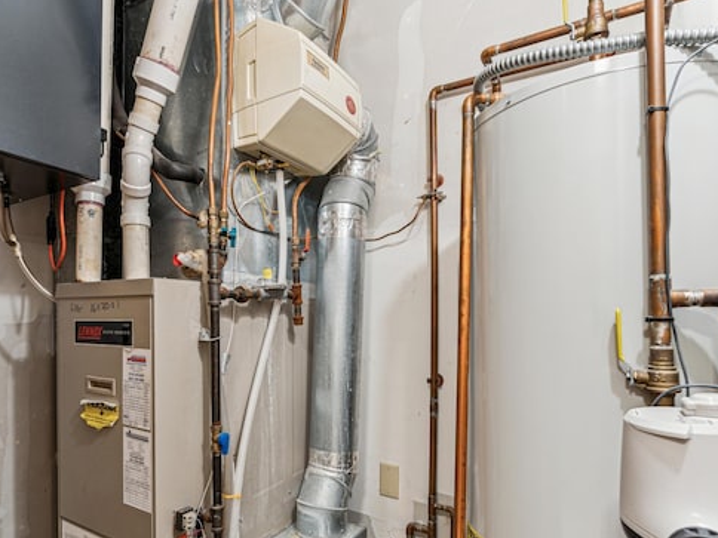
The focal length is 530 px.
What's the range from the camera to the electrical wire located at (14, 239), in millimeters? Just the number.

1283

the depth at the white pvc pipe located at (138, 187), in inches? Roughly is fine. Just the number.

52

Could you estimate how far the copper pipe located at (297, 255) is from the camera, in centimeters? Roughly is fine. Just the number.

156

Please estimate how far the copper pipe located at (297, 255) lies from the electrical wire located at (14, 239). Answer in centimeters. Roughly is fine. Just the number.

73

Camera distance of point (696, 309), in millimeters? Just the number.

880

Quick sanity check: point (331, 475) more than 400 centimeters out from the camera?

No

